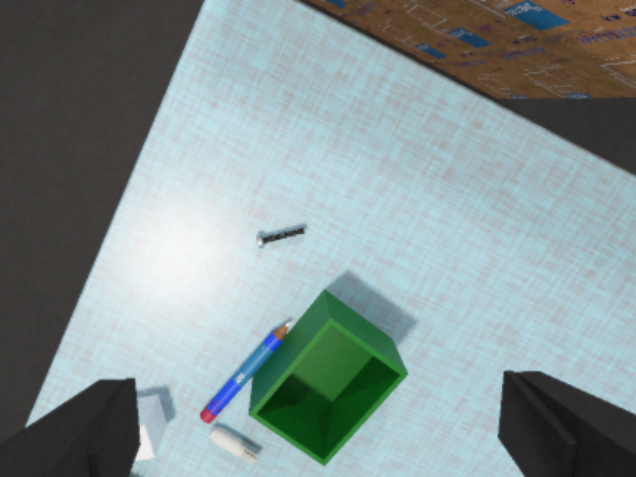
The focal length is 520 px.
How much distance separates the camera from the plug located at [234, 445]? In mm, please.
453 mm
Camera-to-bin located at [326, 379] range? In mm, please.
452 mm
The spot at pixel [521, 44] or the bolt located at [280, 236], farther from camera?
The spot at pixel [521, 44]
